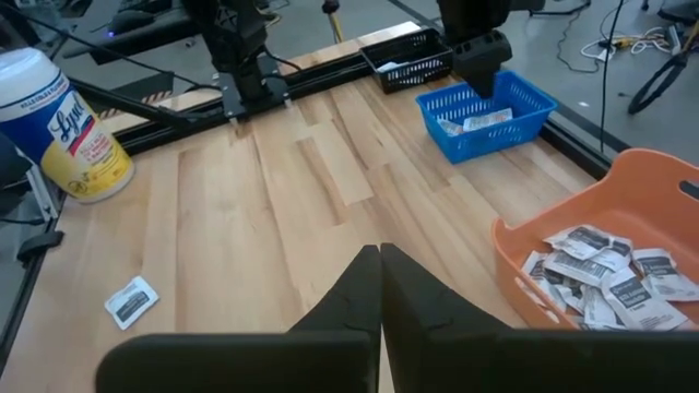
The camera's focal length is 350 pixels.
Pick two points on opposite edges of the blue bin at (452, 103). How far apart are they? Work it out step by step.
True size ~ 16.0 cm
Opposite edges: (429, 131), (548, 96)
Size in the image = sqrt((548 - 429)**2 + (131 - 96)**2) = 124 px
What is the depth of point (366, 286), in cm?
7.5
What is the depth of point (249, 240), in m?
0.459
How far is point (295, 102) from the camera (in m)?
0.681
